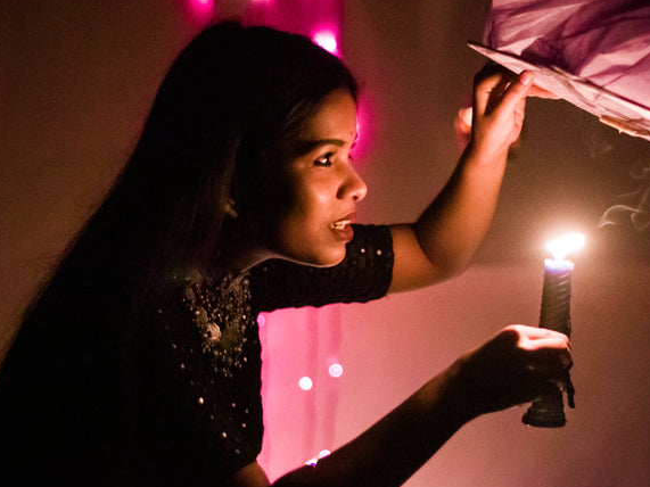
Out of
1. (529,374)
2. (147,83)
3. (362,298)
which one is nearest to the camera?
(529,374)

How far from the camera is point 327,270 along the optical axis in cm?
196

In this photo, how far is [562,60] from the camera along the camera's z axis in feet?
5.02

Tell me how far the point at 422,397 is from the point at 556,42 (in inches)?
28.0

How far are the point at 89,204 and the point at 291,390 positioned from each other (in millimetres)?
832

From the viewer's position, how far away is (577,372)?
2.99 meters

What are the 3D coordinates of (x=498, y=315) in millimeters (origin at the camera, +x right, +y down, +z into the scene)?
(598, 250, 2847)

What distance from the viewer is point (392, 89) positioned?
8.78 ft

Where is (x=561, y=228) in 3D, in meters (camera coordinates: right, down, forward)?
(0.84, -0.05, 2.92)

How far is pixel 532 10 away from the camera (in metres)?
1.60

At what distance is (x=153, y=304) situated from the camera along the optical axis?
152 cm

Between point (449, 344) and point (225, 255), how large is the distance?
4.24 feet

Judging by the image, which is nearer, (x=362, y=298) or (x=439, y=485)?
(x=362, y=298)

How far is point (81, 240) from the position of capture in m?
1.63

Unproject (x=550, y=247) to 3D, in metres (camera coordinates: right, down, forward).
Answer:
(0.45, 0.01, 1.63)

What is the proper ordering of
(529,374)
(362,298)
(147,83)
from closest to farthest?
(529,374) < (362,298) < (147,83)

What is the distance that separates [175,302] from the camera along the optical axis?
5.18ft

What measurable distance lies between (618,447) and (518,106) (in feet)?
5.46

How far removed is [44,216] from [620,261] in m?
1.95

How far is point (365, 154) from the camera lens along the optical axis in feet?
8.71

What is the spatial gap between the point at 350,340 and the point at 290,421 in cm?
32

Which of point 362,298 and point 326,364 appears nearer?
point 362,298
